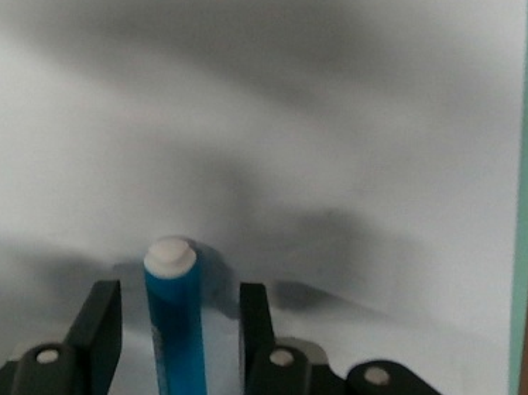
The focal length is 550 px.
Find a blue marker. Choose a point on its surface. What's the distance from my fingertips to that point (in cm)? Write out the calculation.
Where the fingertips would meet: pixel (183, 316), depth ≈ 16.4 cm
Blue marker: pixel (170, 263), depth ≈ 15.5 cm
Forward = object depth - fingertip depth = 15.5 - 16.4 = -0.9 cm
Right of the fingertips ≈ -0.3 cm
Down from the fingertips ≈ -1.8 cm
Total distance = √(forward² + right² + down²) = √((-0.9)² + (-0.3)² + (-1.8)²) = 2.0 cm
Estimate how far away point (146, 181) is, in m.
0.16
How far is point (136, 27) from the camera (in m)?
0.14
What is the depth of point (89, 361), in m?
0.12
